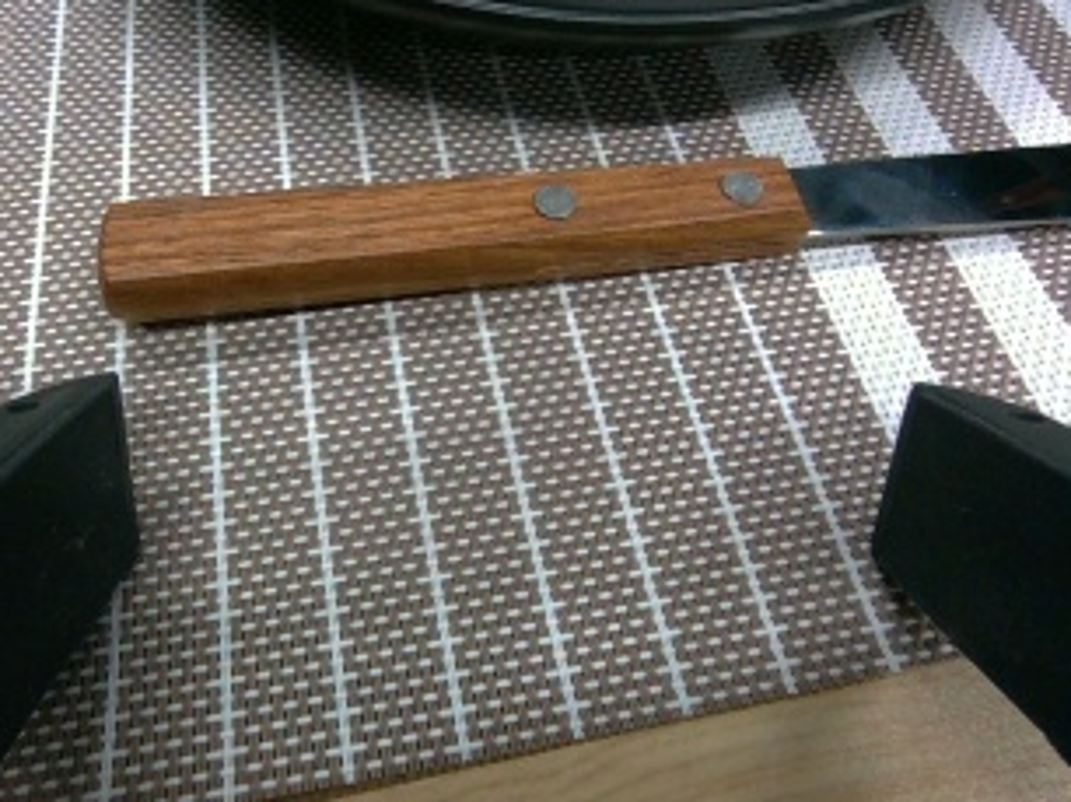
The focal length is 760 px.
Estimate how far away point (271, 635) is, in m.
0.088
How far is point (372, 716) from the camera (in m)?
0.085
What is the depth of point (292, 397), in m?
0.103
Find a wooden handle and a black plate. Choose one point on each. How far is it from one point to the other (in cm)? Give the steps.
Wooden handle: at (204, 257), depth ≈ 9.8 cm
Black plate: at (659, 5), depth ≈ 11.5 cm
Offset in the image plane ≈ 7.6 cm
Depth offset = 11.5 - 9.8 = 1.7 cm
Straight-line distance = √(offset in the image plane² + depth offset²) = √(7.6² + 1.7²) = 7.8 cm
